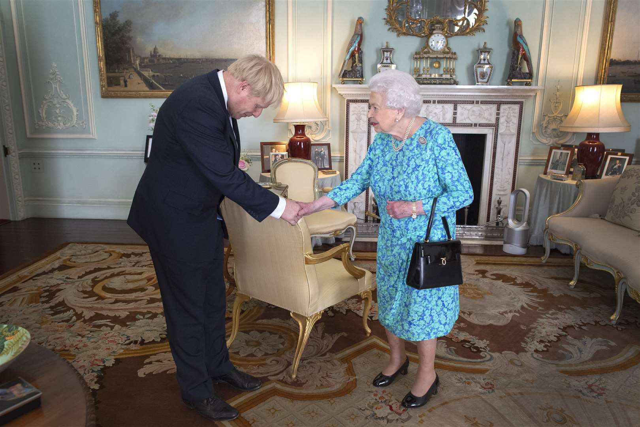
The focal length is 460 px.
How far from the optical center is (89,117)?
5.59 metres

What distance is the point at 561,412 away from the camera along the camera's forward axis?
2158mm

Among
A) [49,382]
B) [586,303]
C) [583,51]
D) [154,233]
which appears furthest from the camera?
[583,51]

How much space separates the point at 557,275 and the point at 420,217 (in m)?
2.56

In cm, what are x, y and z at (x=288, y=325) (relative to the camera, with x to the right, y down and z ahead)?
(-20, 74, 302)

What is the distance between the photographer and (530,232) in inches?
189

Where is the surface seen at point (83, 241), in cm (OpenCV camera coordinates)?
(-244, 29, 475)

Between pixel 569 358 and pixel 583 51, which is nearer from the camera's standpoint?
pixel 569 358

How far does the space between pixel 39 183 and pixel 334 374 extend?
16.7ft

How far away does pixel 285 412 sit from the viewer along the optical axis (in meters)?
2.16

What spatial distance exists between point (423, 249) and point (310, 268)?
612mm

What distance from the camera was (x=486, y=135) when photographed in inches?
198

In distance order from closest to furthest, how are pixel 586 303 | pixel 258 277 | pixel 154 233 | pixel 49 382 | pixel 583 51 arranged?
1. pixel 49 382
2. pixel 154 233
3. pixel 258 277
4. pixel 586 303
5. pixel 583 51

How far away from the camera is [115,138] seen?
222 inches

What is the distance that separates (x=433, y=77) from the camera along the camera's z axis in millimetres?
4902

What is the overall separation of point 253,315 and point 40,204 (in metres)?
4.17

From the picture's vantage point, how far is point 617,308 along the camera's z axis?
307 centimetres

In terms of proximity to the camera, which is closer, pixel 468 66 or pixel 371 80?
pixel 371 80

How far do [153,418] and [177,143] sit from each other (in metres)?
1.26

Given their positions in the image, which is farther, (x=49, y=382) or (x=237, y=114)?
(x=237, y=114)

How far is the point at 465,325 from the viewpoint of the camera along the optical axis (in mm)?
3025

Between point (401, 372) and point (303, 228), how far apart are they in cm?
97

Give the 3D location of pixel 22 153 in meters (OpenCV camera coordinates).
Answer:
(-3.69, -0.75, 5.72)
